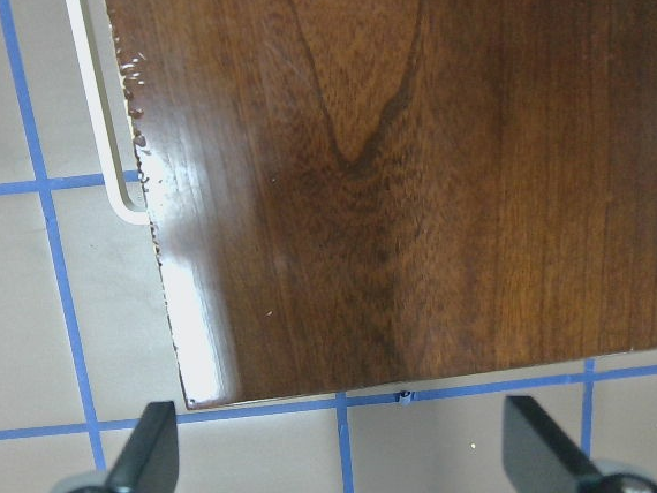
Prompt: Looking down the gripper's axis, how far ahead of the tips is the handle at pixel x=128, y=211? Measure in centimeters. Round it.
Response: 15 cm in the pointing direction.

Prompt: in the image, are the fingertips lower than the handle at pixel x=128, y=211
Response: Yes.

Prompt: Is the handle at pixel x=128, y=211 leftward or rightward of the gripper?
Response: Easy: left.

